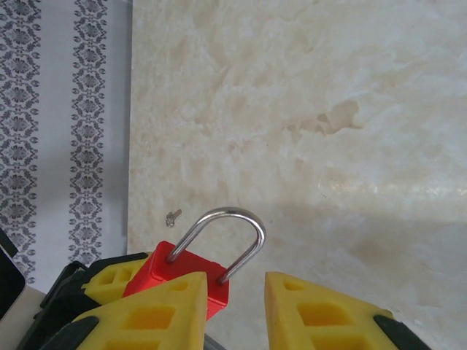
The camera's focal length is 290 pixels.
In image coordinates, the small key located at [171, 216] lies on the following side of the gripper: left.
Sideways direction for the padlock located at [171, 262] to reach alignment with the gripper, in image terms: right.
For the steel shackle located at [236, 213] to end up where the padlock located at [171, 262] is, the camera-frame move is 0.028 m to the left, 0.023 m down and 0.013 m forward.
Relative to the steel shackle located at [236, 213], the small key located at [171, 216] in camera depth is farther.
